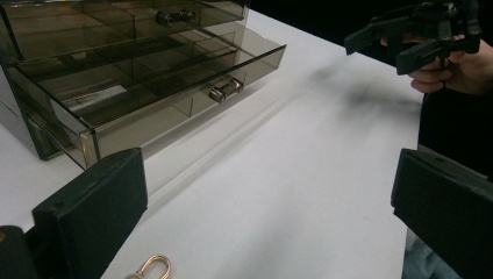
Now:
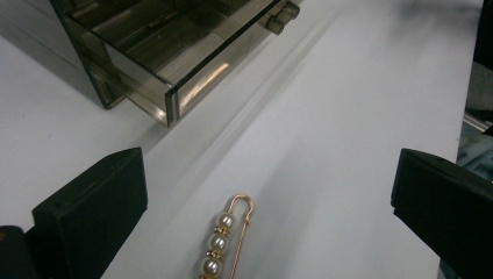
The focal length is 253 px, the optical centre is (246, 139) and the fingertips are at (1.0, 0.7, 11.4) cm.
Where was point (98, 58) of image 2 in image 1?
[40, 108]
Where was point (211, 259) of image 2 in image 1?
out of view
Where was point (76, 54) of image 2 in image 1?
[16, 100]
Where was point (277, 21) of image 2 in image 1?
[219, 92]
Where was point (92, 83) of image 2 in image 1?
[29, 130]
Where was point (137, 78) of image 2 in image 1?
[70, 126]
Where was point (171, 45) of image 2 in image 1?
[121, 106]
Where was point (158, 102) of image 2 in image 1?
[80, 146]
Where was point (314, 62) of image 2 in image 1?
[265, 134]
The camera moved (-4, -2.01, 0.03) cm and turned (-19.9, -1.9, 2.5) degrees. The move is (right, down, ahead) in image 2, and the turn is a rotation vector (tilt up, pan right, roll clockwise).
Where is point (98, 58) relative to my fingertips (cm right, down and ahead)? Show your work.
Match in image 1: (40, 108)
Lens distortion: small
With the camera's turn undone = (40, 108) rotated by (19.9, 1.9, -2.5) degrees = (30, 23)
Shift in x = 30 - 98 = -68 px
Pixels from centre = 30 - 246 = -216 px
Depth = (focal length * move right - pixels from centre * move ahead) / shift = (253 * (-4) - (-216) * 0.03) / (-68) = (-1012 - (-6.48)) / (-68) = -1005.52 / (-68) = 14.8 cm
Right of the camera = (x - centre x) * depth / focal length = (98 - 246) * 14.8 / 253 = -8.7 cm
Down from the camera = (y - centre y) * depth / focal length = (58 - 139) * 14.8 / 253 = -4.7 cm
Offset = (right, down, depth) - fingertips = (-8.7, -4.7, 14.8) - (1.0, 0.7, 11.4) = (-9.7, -5.4, 3.4) cm
Between the fingers? no
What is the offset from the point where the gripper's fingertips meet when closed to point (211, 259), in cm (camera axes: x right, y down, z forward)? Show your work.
Match in image 1: out of view, so can't triangulate
Depth ~ 13.9 cm
Right of the camera = (x - centre x) * depth / focal length = (211 - 246) * 13.9 / 253 = -1.9 cm
Down from the camera = (y - centre y) * depth / focal length = (259 - 139) * 13.9 / 253 = 6.6 cm
Offset = (right, down, depth) - fingertips = (-1.9, 6.6, 13.9) - (1.0, 0.7, 11.4) = (-2.9, 5.9, 2.5) cm
Between the fingers? no
